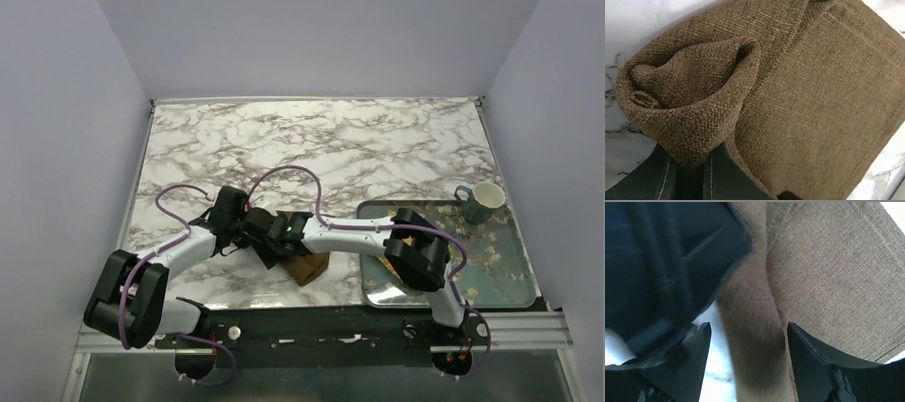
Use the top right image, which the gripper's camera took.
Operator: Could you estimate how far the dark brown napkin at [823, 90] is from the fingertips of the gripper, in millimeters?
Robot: The dark brown napkin at [823, 90] is 85 millimeters away.
